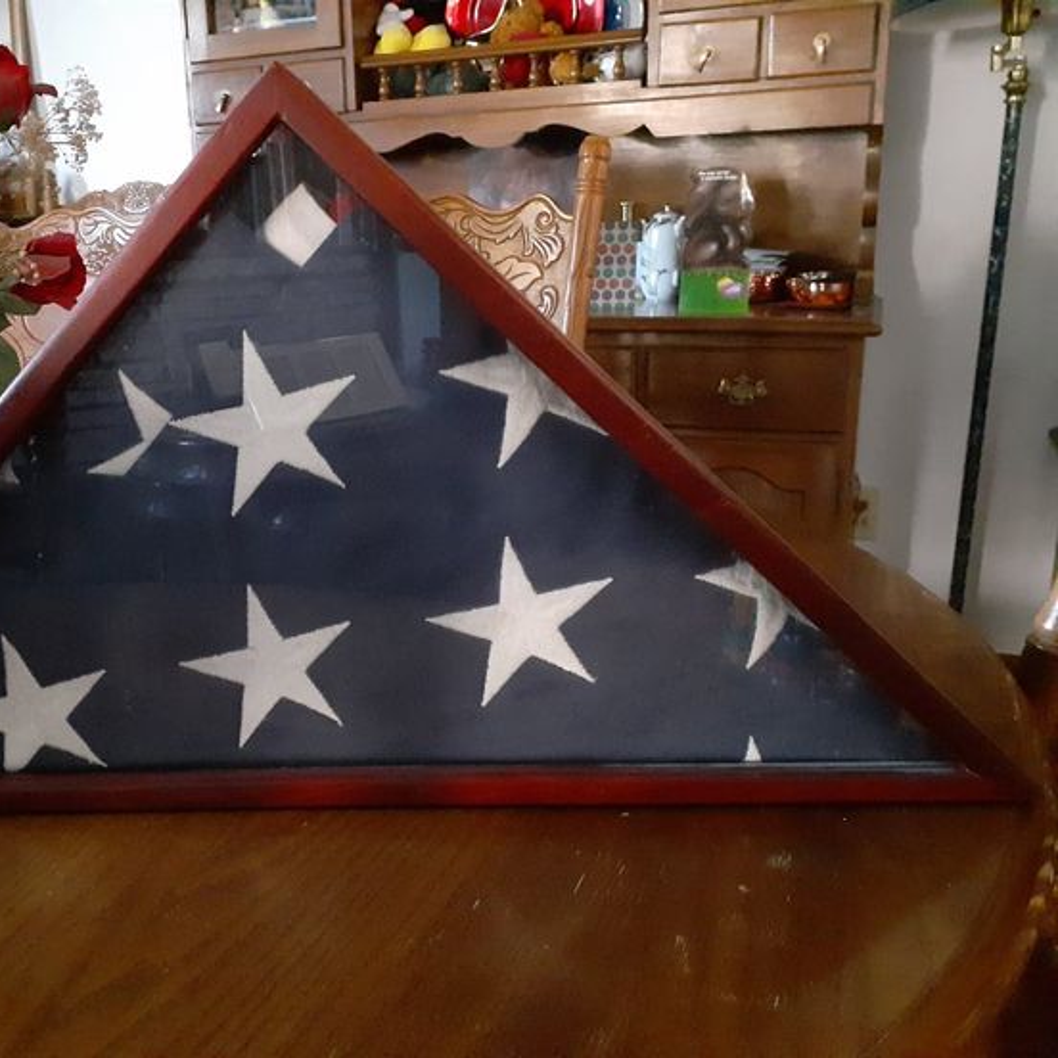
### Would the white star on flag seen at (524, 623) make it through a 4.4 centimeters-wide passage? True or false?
False

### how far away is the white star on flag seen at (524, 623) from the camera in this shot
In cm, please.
The depth is 76.1 centimeters.

